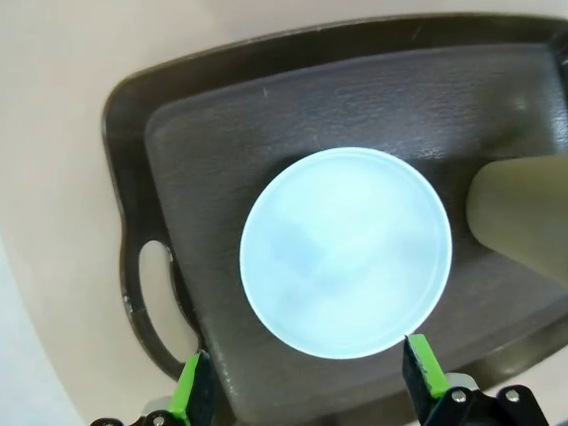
Which is closest to the camera between the point at (x=553, y=4) and the point at (x=22, y=236)? Tell me briefly. the point at (x=22, y=236)
Which is closest to the camera between the point at (x=527, y=298) and the point at (x=162, y=331)? Tell me briefly. the point at (x=162, y=331)
Which is closest to the camera between the point at (x=393, y=361) and the point at (x=370, y=167)? Tell me briefly. the point at (x=370, y=167)
What's the camera's distance to the blue bowl located at (x=346, y=251)? Tell me briefly. Maybe 0.219 meters.
Now find how far the blue bowl located at (x=346, y=251) is from the point at (x=162, y=331). Tell me briefly. Roughly 0.134 meters.
